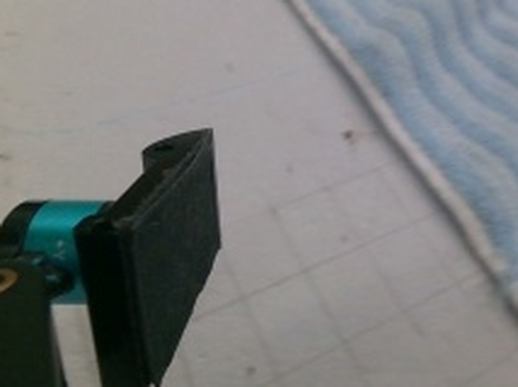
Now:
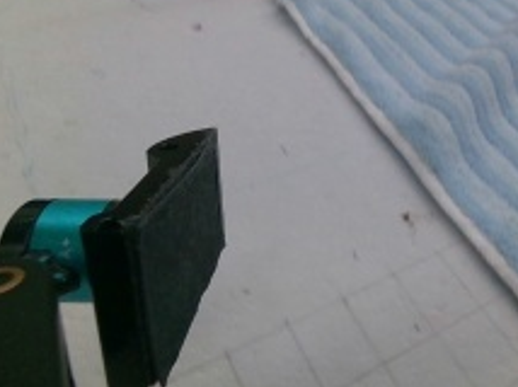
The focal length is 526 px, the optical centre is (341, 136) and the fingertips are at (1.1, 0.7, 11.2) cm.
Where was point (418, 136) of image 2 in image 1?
[370, 61]
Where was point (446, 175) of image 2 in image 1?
[396, 100]
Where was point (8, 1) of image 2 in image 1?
out of view
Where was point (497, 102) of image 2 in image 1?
[457, 30]
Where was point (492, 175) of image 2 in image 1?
[445, 101]
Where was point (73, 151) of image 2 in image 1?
[13, 61]
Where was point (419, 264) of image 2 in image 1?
[356, 180]
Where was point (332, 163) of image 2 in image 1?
[277, 82]
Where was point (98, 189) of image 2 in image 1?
[36, 98]
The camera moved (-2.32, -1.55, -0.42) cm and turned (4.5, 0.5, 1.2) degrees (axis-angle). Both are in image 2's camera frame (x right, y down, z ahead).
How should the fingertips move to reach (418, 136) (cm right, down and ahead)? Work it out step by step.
In image 1: (370, 61)
Lens distortion: small
Without the rotation = (370, 61) rotated by (-4.5, -0.5, -1.2) degrees = (364, 102)
Disparity in x = 364 - 418 = -54 px
Pixels from centre = 364 - 341 = 23 px
Depth = (focal length · move right - pixels from centre · move ahead) / disparity = (526 · (-2.32) - 23 · (-0.42)) / (-54) = (-1220.32 - (-9.66)) / (-54) = -1210.66 / (-54) = 22.4 cm
Right of the camera = (x - centre x) · depth / focal length = (418 - 341) · 22.4 / 526 = 3.3 cm
Down from the camera = (y - centre y) · depth / focal length = (136 - 136) · 22.4 / 526 = 0.0 cm
From the fingertips = (right, down, depth) - fingertips = (3.3, 0.0, 22.4) - (1.1, 0.7, 11.2) = (2.2, -0.7, 11.2) cm
Between the fingers? no
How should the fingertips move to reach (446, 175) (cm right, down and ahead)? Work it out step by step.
In image 1: (396, 100)
Lens distortion: small
Without the rotation = (396, 100) rotated by (-4.5, -0.5, -1.2) degrees = (391, 140)
Disparity in x = 391 - 446 = -55 px
Pixels from centre = 391 - 341 = 50 px
Depth = (focal length · move right - pixels from centre · move ahead) / disparity = (526 · (-2.32) - 50 · (-0.42)) / (-55) = (-1220.32 - (-21)) / (-55) = -1199.32 / (-55) = 21.8 cm
Right of the camera = (x - centre x) · depth / focal length = (446 - 341) · 21.8 / 526 = 4.4 cm
Down from the camera = (y - centre y) · depth / focal length = (175 - 136) · 21.8 / 526 = 1.6 cm
From the fingertips = (right, down, depth) - fingertips = (4.4, 1.6, 21.8) - (1.1, 0.7, 11.2) = (3.3, 0.9, 10.6) cm
Between the fingers? no
